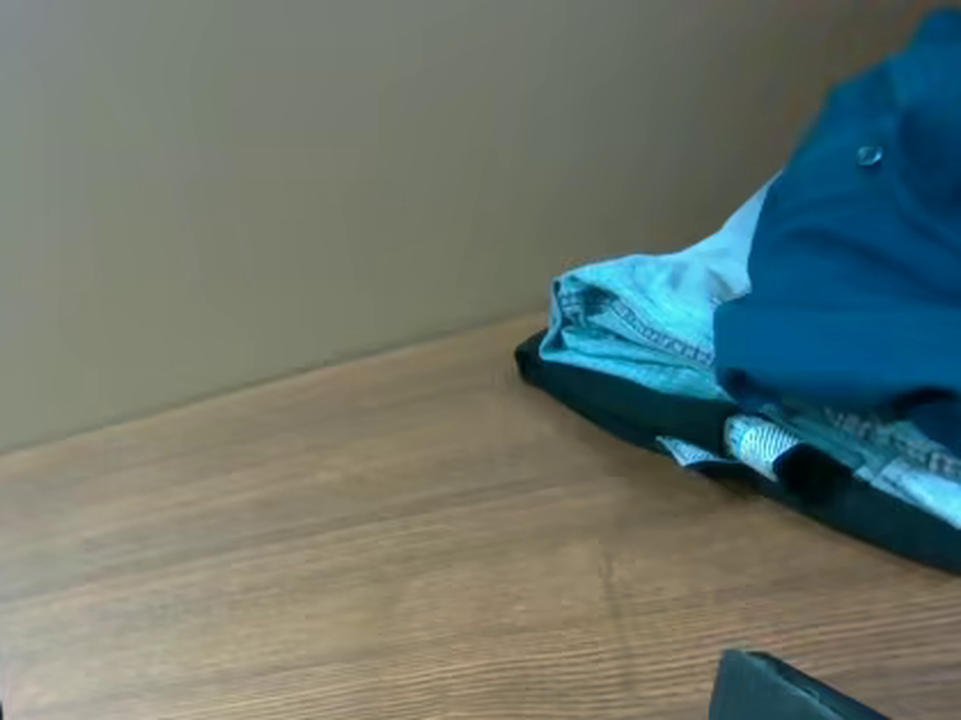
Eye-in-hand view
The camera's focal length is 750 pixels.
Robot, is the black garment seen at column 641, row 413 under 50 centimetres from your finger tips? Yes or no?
yes
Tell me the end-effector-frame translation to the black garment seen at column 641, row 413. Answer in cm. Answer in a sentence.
It's 13.8 centimetres to the right, 9.1 centimetres down and 28.1 centimetres forward.
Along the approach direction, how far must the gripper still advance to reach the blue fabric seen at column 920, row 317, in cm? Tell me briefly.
About 17.8 centimetres.
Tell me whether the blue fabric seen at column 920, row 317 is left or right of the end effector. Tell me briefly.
Going by the photo, right.
